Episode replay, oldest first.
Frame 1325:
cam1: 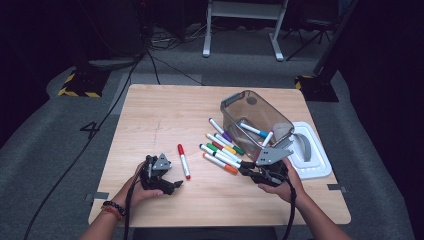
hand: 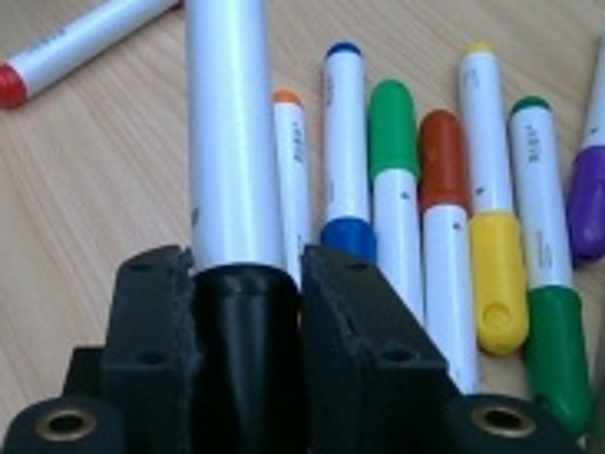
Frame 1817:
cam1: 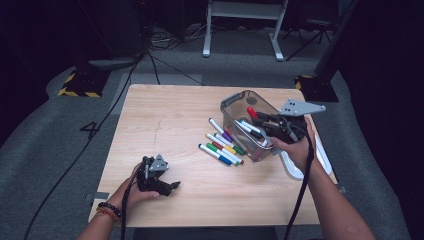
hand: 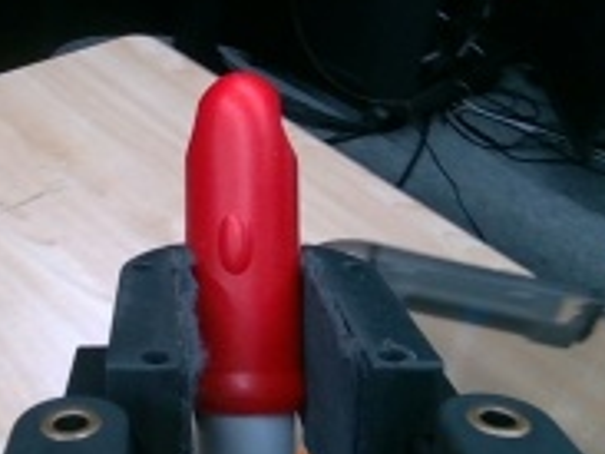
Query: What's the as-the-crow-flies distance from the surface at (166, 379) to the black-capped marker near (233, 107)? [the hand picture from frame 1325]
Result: approx. 5.7 cm
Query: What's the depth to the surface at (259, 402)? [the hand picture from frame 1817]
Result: approx. 9.5 cm
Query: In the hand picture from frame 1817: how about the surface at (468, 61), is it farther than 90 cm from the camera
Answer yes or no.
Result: yes
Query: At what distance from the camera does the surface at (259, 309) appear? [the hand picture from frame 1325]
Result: approx. 9.5 cm
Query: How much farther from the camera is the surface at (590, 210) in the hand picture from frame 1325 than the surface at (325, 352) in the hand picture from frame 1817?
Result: 17.3 cm
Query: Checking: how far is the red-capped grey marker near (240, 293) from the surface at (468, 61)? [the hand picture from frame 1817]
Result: approx. 201.4 cm
